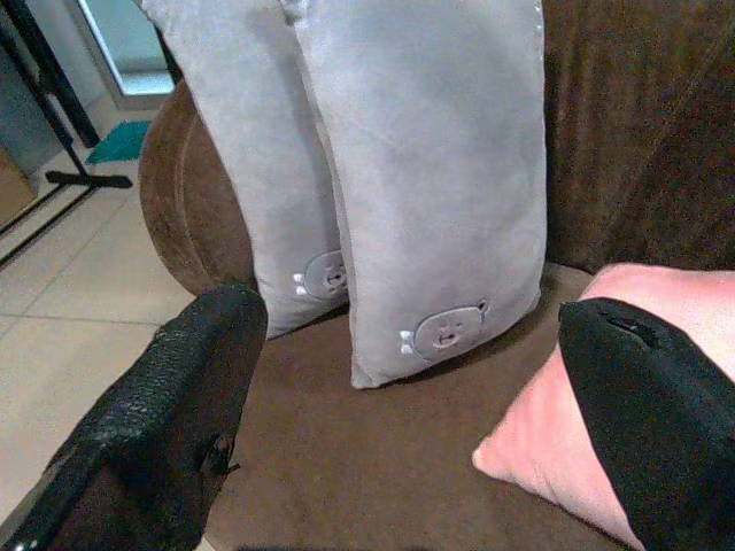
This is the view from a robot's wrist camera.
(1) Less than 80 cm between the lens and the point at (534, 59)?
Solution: Yes
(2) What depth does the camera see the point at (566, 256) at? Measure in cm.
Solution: 66.1 cm
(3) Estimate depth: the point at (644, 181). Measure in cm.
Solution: 54.5 cm
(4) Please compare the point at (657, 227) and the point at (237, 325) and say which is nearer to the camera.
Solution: The point at (237, 325)
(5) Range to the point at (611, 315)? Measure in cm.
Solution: 8.6 cm
